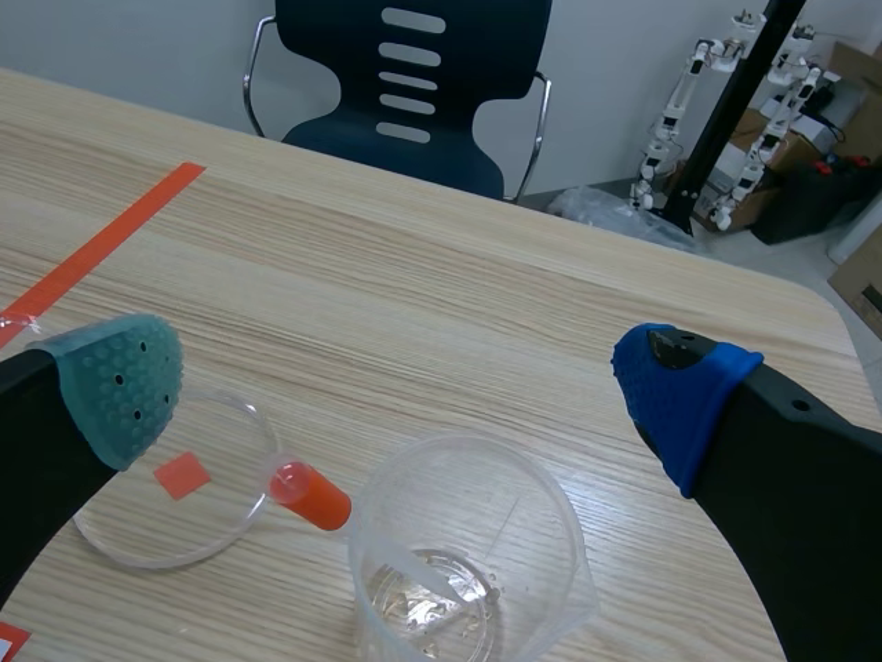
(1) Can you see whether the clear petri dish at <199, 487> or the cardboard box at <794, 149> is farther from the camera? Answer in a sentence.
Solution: In this photo, of the clear petri dish at <199, 487> and the cardboard box at <794, 149>, the more distant one is the cardboard box.
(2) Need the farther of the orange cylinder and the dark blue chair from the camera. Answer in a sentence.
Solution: Measured from the camera, the farther of the orange cylinder and the dark blue chair is the dark blue chair.
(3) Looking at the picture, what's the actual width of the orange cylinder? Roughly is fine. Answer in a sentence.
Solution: Width-wise, the orange cylinder comes in at 1 centimetre.
